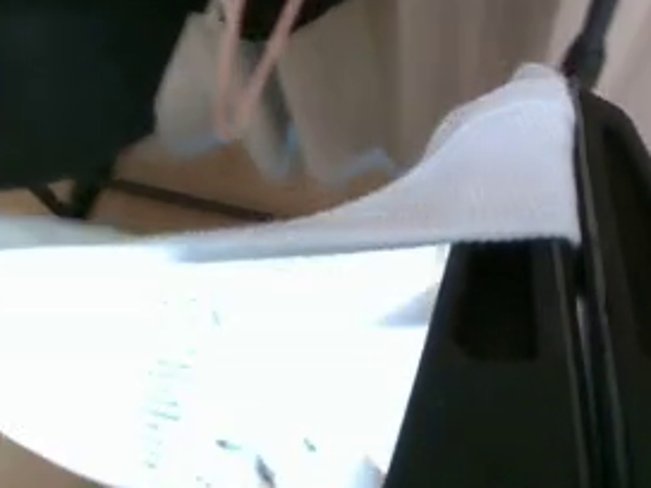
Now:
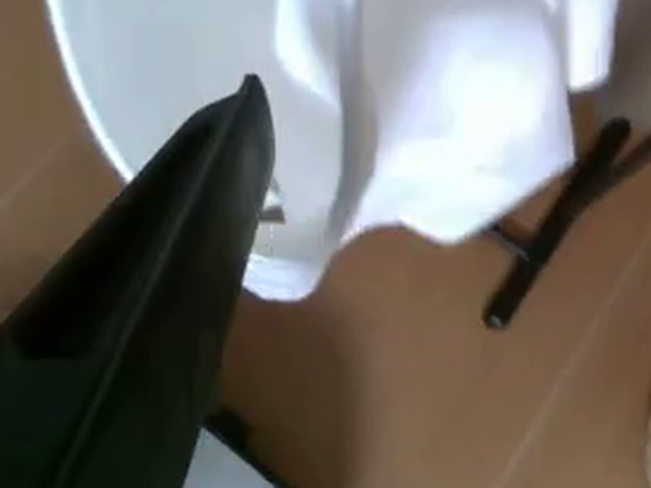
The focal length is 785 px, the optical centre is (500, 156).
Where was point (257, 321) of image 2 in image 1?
out of view
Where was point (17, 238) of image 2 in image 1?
out of view
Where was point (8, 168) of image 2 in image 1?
out of view
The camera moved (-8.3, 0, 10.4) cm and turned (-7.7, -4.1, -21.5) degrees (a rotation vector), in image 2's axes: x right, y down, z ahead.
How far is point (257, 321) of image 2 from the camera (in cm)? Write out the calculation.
Match in image 1: out of view, so can't triangulate
Depth ~ 115.7 cm
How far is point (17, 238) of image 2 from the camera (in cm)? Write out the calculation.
Match in image 1: out of view, so can't triangulate
Depth ~ 113.3 cm
